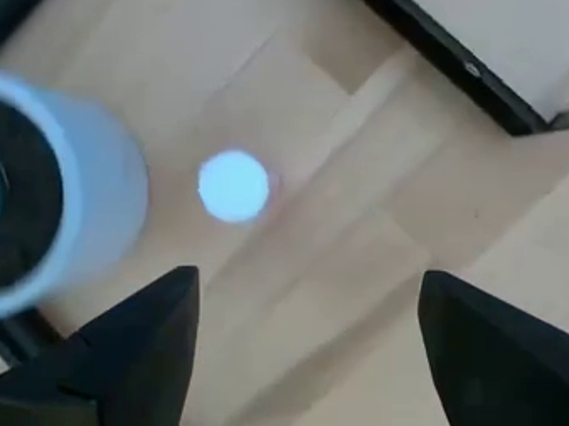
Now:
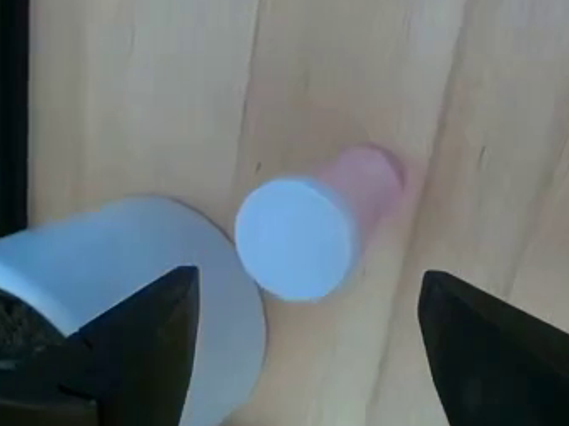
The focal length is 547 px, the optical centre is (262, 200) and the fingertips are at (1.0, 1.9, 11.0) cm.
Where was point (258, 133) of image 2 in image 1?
[210, 116]
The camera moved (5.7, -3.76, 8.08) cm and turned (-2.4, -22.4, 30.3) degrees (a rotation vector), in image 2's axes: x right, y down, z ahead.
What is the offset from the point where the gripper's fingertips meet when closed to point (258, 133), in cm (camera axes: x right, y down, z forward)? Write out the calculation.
Same point in image 1: (210, 116)
Lens distortion: small
Without the rotation = (210, 116) rotated by (2.4, 22.4, -30.3) degrees = (375, 73)
Parallax in x = 375 - 258 = 117 px
Pixels from centre = 375 - 262 = 113 px
Depth = (focal length · move right - pixels from centre · move ahead) / parallax = (547 · 5.7 - 113 · 8.08) / 117 = (3117.9 - 913.04) / 117 = 2204.86 / 117 = 18.8 cm
Right of the camera = (x - centre x) · depth / focal length = (258 - 262) · 18.8 / 547 = -0.1 cm
Down from the camera = (y - centre y) · depth / focal length = (133 - 200) · 18.8 / 547 = -2.3 cm
Offset = (right, down, depth) - fingertips = (-0.1, -2.3, 18.8) - (1.0, 1.9, 11.0) = (-1.1, -4.2, 7.8) cm
Between the fingers? no
